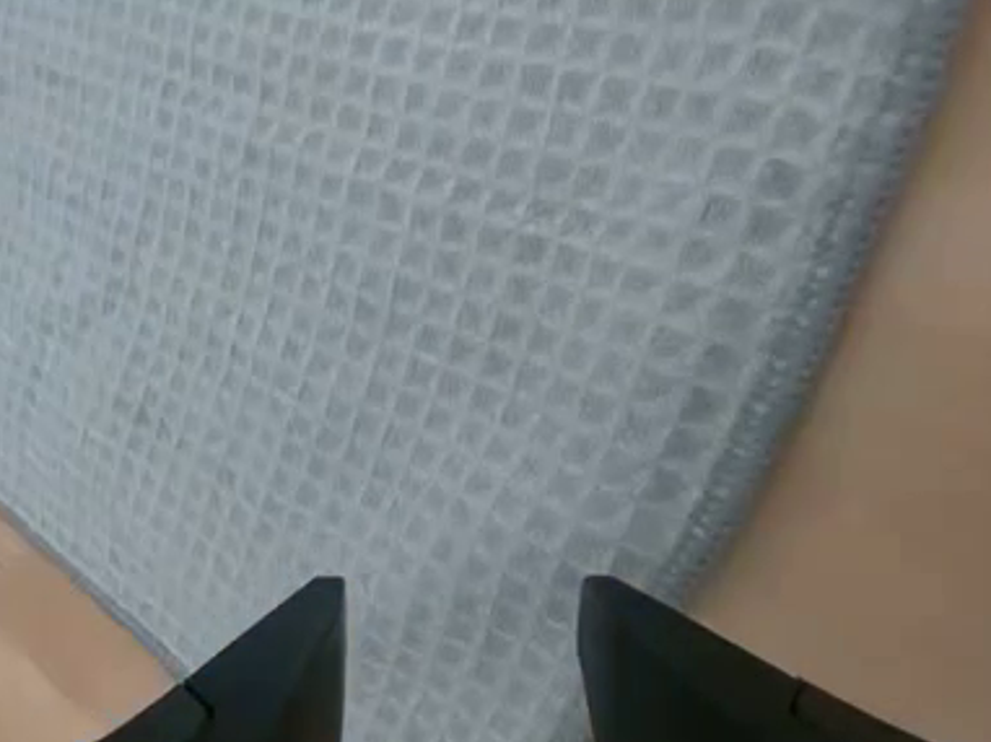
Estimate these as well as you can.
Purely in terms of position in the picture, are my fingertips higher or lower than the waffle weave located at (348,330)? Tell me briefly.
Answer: The fingertips are lower in the picture.
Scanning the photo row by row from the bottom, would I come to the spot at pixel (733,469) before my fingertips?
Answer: No.
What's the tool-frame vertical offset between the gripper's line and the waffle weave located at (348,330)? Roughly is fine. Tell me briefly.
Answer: Around 21 mm up, I think.
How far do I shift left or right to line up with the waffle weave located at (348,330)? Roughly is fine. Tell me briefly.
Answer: Maybe 21 mm left.
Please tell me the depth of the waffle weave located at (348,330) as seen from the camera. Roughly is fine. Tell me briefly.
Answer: 172 mm, roughly.
